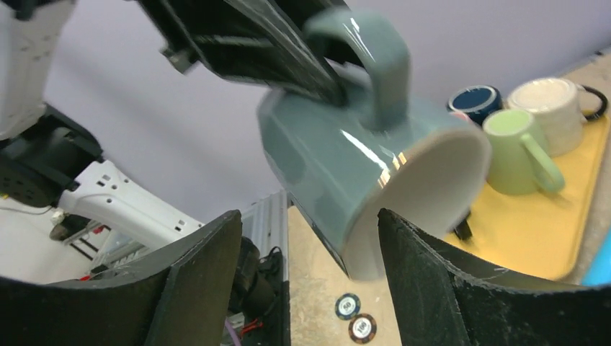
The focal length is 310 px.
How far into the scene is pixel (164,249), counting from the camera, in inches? 3.9
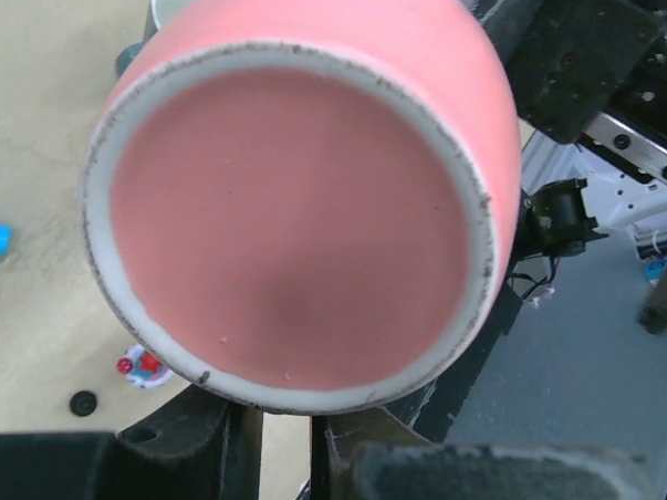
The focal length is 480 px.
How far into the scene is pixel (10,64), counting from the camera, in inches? 16.4
